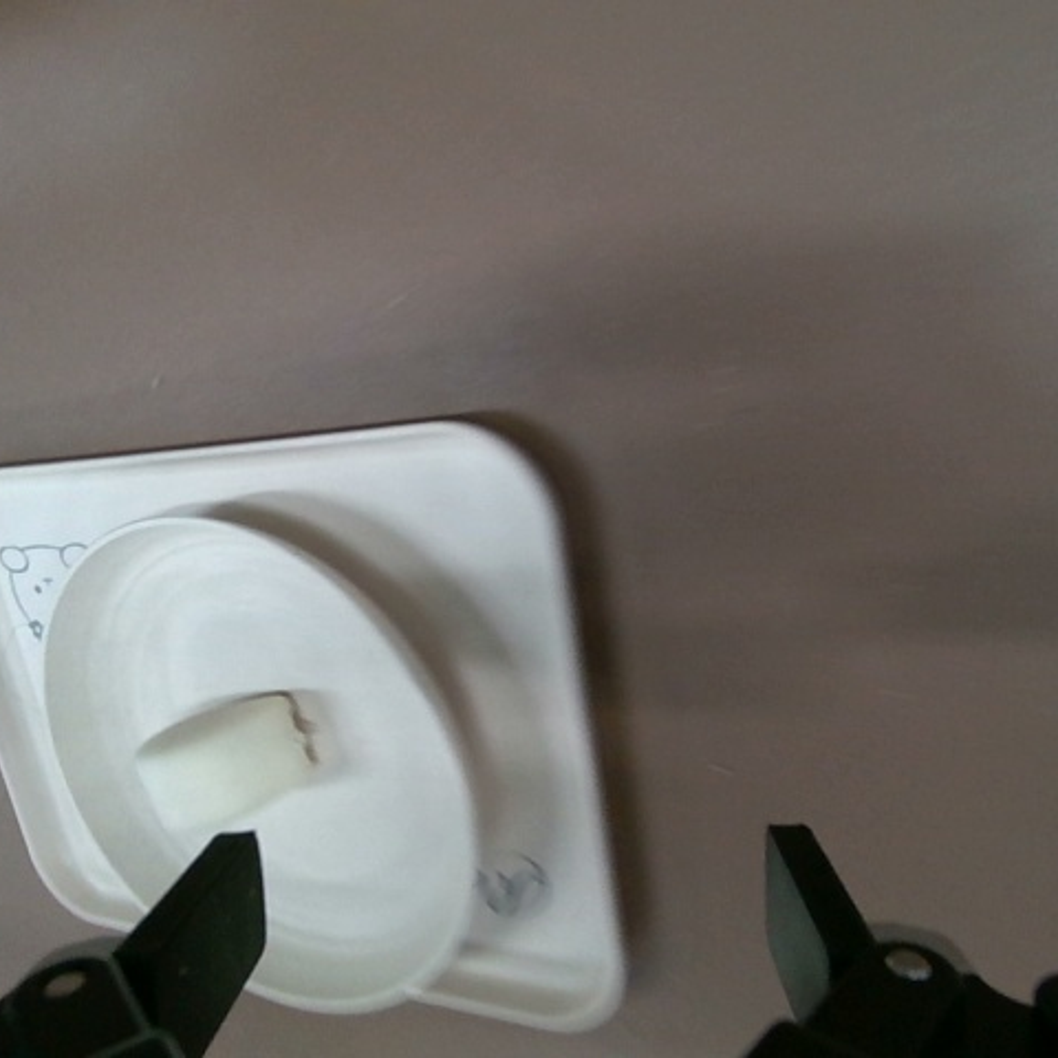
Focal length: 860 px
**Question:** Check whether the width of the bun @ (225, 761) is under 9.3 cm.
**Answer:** yes

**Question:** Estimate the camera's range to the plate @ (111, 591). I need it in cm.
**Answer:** Looks like 35.7 cm.

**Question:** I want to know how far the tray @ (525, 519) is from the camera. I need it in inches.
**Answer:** Roughly 10.5 in.

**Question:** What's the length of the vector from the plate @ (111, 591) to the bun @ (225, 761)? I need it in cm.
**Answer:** ~9.2 cm

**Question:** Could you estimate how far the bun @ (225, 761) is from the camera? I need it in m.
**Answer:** Close to 0.329 m.

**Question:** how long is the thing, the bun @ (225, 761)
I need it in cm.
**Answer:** That's around 6.4 cm.

